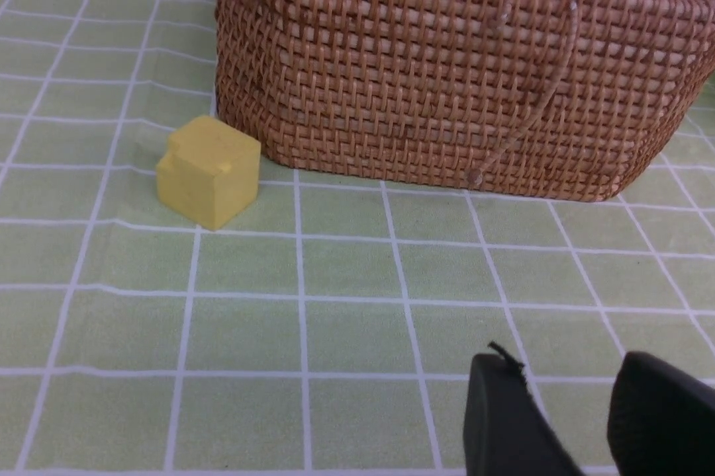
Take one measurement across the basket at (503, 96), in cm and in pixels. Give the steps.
Physical size: about 25.4 cm
Opposite edges: (217, 100), (692, 100)
Apparent size = 692 - 217 = 475 px
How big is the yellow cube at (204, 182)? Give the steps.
Physical size: about 4.8 cm
Opposite edges: (187, 217), (232, 128)
Apparent size = sqrt((232 - 187)^2 + (217 - 128)^2) = 100 px
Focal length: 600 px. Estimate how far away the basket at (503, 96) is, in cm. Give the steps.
Depth = focal length * physical size / apparent size = 600 * 25.4 / 475 = 32.1 cm
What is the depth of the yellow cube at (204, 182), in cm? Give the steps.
Depth = focal length * physical size / apparent size = 600 * 4.8 / 100 = 28.8 cm
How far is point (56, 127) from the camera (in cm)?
32.1
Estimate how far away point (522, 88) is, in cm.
28.9
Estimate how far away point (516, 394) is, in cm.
9.5
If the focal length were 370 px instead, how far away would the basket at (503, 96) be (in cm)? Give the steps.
Depth = focal length * physical size / apparent size = 370 * 25.4 / 475 = 19.8 cm
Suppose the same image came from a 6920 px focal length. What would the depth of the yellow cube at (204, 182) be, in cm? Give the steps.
Depth = focal length * physical size / apparent size = 6920 * 4.8 / 100 = 332.2 cm
